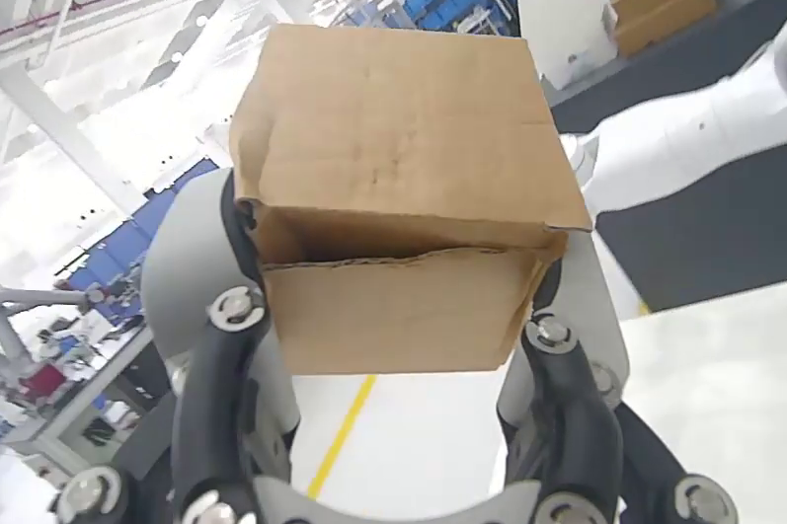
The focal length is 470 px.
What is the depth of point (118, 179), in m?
6.854
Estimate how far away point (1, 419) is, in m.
5.897
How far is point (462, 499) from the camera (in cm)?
155.7
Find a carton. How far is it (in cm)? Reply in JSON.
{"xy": [394, 201], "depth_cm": 9.9}
